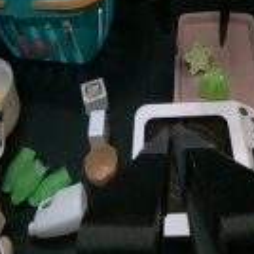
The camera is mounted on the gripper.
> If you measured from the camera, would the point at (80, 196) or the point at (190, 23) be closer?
The point at (80, 196).
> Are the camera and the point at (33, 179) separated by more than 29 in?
No.
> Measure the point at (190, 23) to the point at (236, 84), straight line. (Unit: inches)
5.5 in.
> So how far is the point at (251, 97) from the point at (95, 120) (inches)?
8.9 in.
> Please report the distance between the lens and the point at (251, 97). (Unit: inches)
16.6 in.
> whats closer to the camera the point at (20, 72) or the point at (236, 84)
The point at (236, 84).
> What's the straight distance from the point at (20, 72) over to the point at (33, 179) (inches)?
7.4 in.
